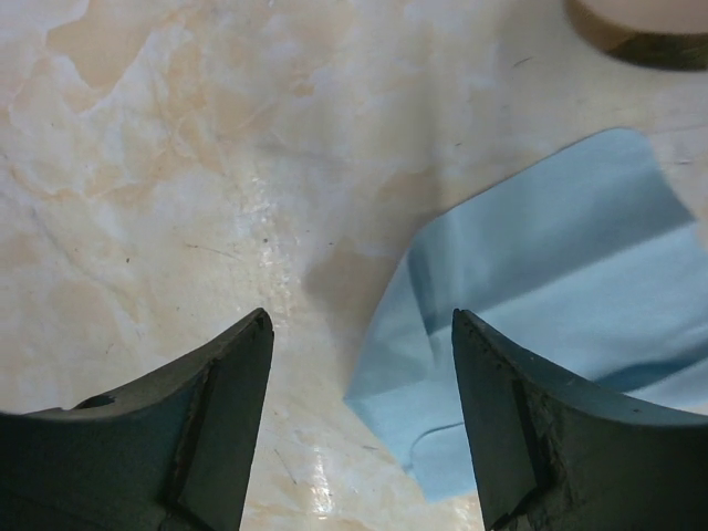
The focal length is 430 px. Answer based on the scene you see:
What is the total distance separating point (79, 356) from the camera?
199 millimetres

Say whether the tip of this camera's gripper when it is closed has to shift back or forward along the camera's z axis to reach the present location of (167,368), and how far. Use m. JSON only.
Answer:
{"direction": "back", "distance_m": 0.054}

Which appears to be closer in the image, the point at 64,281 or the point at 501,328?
the point at 501,328

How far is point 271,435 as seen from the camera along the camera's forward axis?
19.1 cm

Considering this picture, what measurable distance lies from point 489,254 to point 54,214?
0.18 metres

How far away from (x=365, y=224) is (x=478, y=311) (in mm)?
52

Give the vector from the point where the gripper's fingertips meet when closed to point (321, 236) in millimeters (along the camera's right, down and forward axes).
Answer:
(-15, -30, 12)

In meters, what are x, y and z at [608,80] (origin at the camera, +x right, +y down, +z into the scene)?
(0.076, -0.057, 0.131)

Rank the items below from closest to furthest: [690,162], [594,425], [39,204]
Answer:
[594,425], [690,162], [39,204]

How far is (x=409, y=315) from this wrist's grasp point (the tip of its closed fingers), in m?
0.02

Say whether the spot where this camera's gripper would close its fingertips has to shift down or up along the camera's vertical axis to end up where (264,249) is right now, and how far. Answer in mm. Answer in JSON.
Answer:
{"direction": "up", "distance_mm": 26}

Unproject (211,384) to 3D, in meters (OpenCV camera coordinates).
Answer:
(-0.031, 0.025, 0.091)

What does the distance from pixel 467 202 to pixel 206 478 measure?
0.11m

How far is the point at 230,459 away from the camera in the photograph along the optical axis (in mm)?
103

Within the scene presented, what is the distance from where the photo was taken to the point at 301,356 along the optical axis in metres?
0.18

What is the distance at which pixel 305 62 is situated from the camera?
0.478 feet

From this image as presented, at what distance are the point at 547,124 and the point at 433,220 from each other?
47 millimetres

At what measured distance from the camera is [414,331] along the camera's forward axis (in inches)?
6.50

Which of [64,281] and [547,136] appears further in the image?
[64,281]

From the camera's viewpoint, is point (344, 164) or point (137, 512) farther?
point (344, 164)

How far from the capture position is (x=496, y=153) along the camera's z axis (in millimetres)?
143

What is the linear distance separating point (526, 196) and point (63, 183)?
180mm

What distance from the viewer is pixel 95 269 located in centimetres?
18.4

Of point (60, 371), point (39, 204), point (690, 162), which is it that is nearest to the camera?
point (690, 162)

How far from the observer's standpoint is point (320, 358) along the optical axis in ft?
0.58

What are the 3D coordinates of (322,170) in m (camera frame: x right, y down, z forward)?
(-0.013, -0.034, 0.155)

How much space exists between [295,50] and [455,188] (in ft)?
0.23
